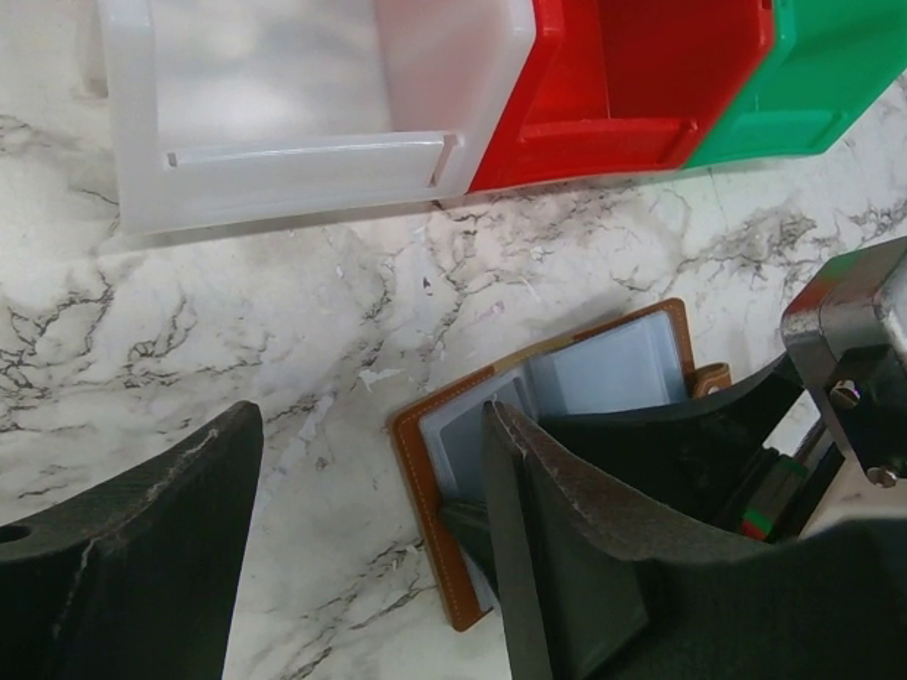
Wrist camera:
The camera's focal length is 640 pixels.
Should the operator aim the camera further left or right to frame the red bin at (651, 49) in the middle?
=> Right
Suppose you trimmed away the left half of the picture. Would most of the green bin at (849, 24) remain?
=> Yes
